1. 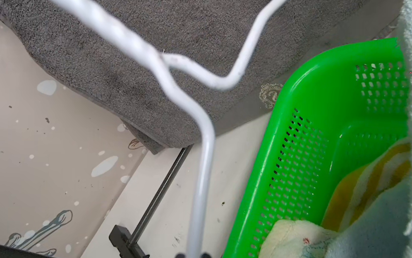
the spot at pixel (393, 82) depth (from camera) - 11.5 in
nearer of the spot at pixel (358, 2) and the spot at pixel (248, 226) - the spot at pixel (248, 226)
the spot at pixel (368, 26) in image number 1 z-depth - 14.0 in
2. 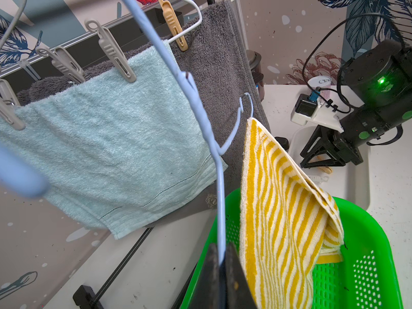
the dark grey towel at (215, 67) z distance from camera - 10.9 in
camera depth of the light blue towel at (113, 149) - 11.2 in
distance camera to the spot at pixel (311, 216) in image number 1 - 12.9 in
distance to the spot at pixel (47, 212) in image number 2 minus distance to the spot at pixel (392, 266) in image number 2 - 11.3 in
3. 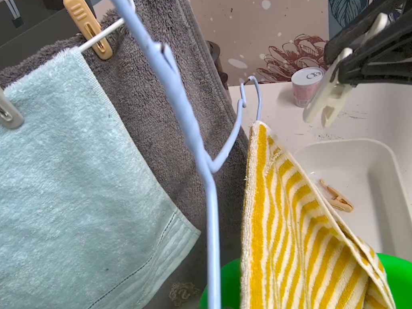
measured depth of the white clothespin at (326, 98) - 7.2 in
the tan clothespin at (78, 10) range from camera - 8.3 in
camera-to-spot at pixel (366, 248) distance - 10.0 in
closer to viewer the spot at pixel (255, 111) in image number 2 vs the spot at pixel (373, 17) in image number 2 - the spot at pixel (255, 111) in image number 2
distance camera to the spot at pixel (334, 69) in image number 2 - 25.5 in
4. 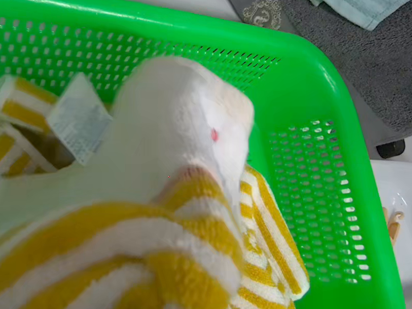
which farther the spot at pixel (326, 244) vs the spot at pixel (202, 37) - the spot at pixel (326, 244)
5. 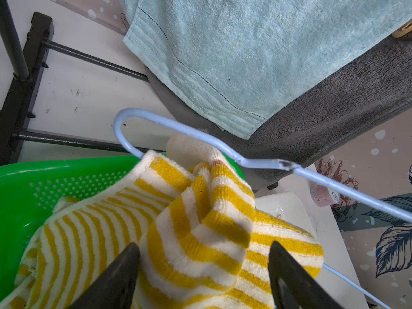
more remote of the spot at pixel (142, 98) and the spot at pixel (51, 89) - the spot at pixel (142, 98)
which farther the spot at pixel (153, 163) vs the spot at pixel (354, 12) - the spot at pixel (354, 12)
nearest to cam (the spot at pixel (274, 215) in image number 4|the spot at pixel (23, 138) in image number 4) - the spot at pixel (23, 138) in image number 4
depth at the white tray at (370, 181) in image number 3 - 18.5 in
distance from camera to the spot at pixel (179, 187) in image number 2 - 14.5 in
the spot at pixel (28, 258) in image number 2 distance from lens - 19.1 in
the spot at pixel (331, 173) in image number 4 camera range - 13.3 in
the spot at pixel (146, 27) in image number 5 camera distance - 11.9 in
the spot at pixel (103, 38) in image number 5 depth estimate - 16.2 in
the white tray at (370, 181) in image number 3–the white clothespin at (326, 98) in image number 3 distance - 14.3 in
